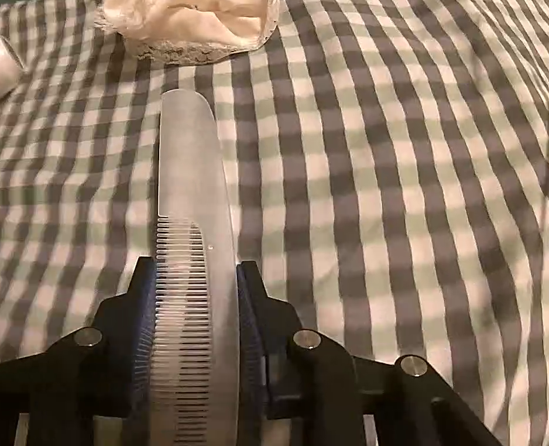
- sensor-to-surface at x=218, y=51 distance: 0.166 meters
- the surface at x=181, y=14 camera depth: 0.155 meters
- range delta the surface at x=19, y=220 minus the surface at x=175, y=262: 0.024 meters
